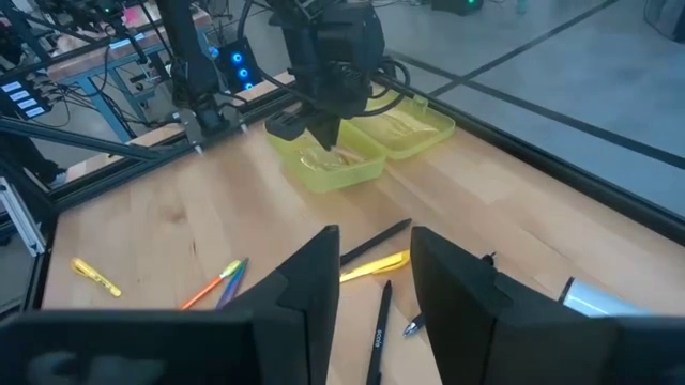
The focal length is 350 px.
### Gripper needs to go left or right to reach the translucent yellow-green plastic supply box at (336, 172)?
left

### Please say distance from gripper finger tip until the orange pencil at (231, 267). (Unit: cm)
41.6 centimetres

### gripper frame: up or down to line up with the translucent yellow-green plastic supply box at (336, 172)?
down

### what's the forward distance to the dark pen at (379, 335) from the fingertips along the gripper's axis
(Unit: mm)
198 millimetres

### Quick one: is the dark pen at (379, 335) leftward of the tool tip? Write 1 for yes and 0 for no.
0

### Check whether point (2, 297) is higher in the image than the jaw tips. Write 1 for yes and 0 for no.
0

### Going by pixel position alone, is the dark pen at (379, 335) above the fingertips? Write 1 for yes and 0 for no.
0

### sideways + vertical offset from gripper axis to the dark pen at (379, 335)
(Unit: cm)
2.9 centimetres to the right, then 21.9 centimetres down

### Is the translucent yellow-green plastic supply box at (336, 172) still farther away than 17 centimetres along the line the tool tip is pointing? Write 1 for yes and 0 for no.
1

